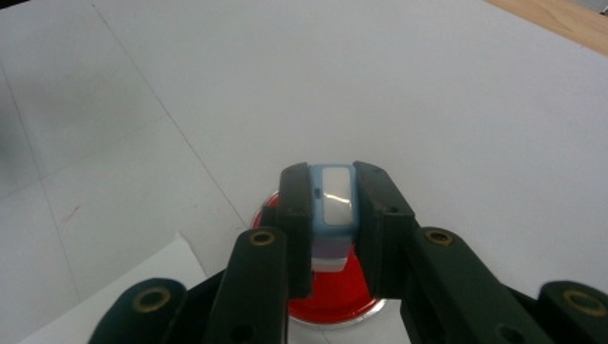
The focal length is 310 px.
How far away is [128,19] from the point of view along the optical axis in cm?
29.9

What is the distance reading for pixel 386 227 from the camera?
0.074 metres

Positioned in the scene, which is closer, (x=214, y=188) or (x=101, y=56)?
(x=214, y=188)

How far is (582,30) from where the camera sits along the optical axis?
29.0 centimetres

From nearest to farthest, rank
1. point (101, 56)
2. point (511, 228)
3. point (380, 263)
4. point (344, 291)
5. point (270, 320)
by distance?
point (270, 320), point (380, 263), point (344, 291), point (511, 228), point (101, 56)

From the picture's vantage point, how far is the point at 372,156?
20.3 centimetres

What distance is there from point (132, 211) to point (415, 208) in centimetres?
17.0

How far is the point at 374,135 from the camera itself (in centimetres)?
21.2

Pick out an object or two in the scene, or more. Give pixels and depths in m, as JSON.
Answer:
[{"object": "pale blue block", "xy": [330, 208], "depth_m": 0.089}, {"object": "red dish", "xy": [326, 287], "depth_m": 0.148}]

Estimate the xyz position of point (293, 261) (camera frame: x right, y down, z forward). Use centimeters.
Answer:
(-0.2, 2.2, 7.7)

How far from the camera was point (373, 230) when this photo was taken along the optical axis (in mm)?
77

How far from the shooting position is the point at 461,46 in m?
0.258

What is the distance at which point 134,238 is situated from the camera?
18.0 cm

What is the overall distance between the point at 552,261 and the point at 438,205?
0.203 ft

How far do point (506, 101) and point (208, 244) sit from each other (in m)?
0.226

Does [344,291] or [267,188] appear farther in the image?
[267,188]

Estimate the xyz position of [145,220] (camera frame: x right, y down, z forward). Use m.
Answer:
(-0.094, 0.029, 0.186)
